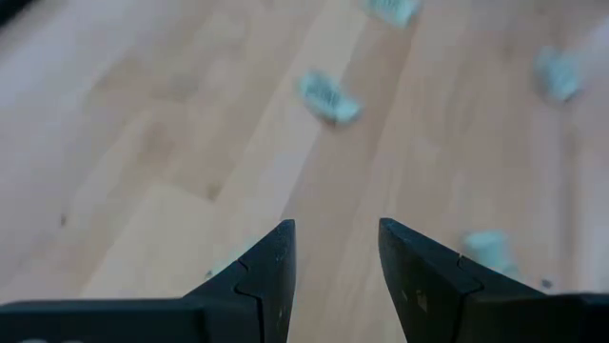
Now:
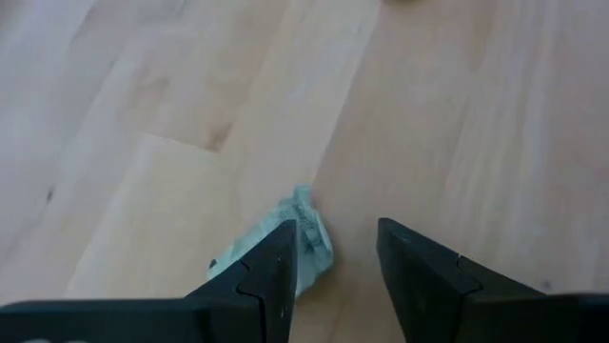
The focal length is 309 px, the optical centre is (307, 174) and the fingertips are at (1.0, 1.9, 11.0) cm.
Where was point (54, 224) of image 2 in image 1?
[68, 242]
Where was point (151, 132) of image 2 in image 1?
[159, 180]
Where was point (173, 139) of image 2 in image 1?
[177, 187]
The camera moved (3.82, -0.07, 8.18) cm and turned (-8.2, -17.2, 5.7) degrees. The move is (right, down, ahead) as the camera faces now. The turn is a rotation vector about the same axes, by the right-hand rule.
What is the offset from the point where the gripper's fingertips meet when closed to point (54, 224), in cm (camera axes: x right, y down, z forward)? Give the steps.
Match in image 1: (68, 242)
Lens distortion: small
With the camera's turn undone = (68, 242) rotated by (8.2, 17.2, -5.7) degrees = (199, 205)
Parallax in x = 199 - 54 = 145 px
Pixels from centre = 199 - 307 = -108 px
Depth = (focal length * move right - pixels from centre * move ahead) / parallax = (309 * 3.82 - (-108) * 8.18) / 145 = (1180.38 - (-883.44)) / 145 = 2063.82 / 145 = 14.2 cm
Right of the camera ≈ -11.8 cm
Down from the camera ≈ 2.3 cm
Offset = (right, down, depth) - fingertips = (-11.8, 2.3, 14.2) - (1.0, 1.9, 11.0) = (-12.8, 0.4, 3.2) cm
If I closed now, would that point be between the fingertips? no
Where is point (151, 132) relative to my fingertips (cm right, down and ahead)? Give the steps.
Match in image 1: (159, 180)
Lens distortion: small
With the camera's turn undone = (159, 180) rotated by (8.2, 17.2, -5.7) degrees = (260, 146)
Parallax in x = 260 - 151 = 109 px
Pixels from centre = 260 - 307 = -47 px
Depth = (focal length * move right - pixels from centre * move ahead) / parallax = (309 * 3.82 - (-47) * 8.18) / 109 = (1180.38 - (-384.46)) / 109 = 1564.84 / 109 = 14.4 cm
Right of the camera = (x - centre x) * depth / focal length = (151 - 307) * 14.4 / 309 = -7.3 cm
Down from the camera = (y - centre y) * depth / focal length = (132 - 174) * 14.4 / 309 = -2.0 cm
Offset = (right, down, depth) - fingertips = (-7.3, -2.0, 14.4) - (1.0, 1.9, 11.0) = (-8.3, -3.9, 3.4) cm
If I closed now, would that point be between the fingertips? no
